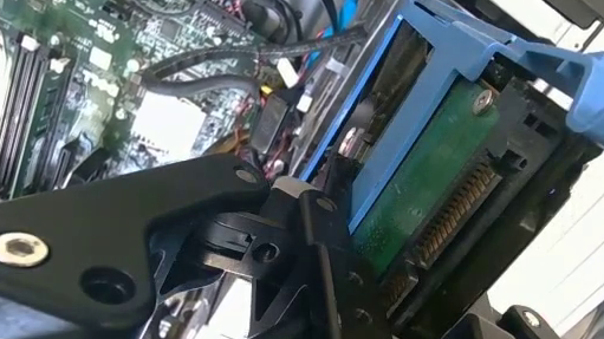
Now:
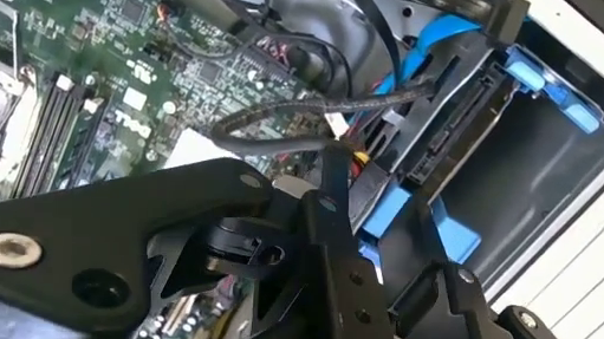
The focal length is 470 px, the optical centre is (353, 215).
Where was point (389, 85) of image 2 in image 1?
[330, 34]
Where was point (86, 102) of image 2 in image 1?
[52, 61]
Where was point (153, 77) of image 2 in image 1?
[115, 36]
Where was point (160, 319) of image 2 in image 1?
hidden
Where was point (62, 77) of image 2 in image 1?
[26, 37]
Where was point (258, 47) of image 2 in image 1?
[213, 3]
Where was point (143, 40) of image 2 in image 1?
out of view
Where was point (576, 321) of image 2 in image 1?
[544, 269]
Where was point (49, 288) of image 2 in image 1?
on the gripper
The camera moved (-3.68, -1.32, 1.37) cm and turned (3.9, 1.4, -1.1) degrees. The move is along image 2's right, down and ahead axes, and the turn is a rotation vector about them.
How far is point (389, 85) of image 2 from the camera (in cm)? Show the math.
Same point in image 1: (330, 34)
Lens distortion: small
Corrected for the turn = (330, 34) rotated by (-3.9, -1.4, 1.1) degrees = (322, 69)
Shift in x = 322 - 389 = -67 px
Pixels from centre = 322 - 353 = -31 px
Depth = (focal length · move right - pixels from centre · move ahead) / shift = (470 · (-3.68) - (-31) · 1.37) / (-67) = (-1729.6 - (-42.47)) / (-67) = -1687.13 / (-67) = 25.2 cm
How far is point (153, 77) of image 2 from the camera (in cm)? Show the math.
Same point in image 1: (115, 36)
Lens distortion: small
Corrected for the turn = (115, 36) rotated by (-3.9, -1.4, 1.1) degrees = (109, 65)
Shift in x = 109 - 153 = -44 px
Pixels from centre = 109 - 353 = -244 px
Depth = (focal length · move right - pixels from centre · move ahead) / shift = (470 · (-3.68) - (-244) · 1.37) / (-44) = (-1729.6 - (-334.28)) / (-44) = -1395.32 / (-44) = 31.7 cm
